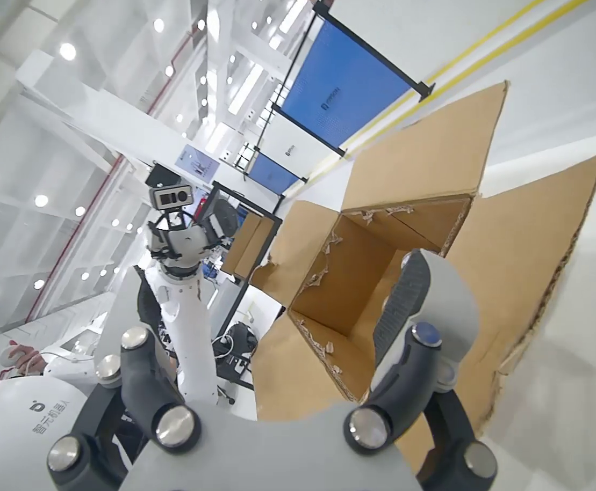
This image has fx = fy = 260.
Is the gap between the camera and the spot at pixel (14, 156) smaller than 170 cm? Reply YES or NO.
NO.
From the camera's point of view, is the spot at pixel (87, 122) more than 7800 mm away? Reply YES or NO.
NO.
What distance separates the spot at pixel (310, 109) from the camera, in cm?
301 cm.
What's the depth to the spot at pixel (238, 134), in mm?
5988 mm.
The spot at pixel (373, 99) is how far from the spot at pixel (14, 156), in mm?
5003 mm.
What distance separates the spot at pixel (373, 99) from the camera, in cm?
250 cm.
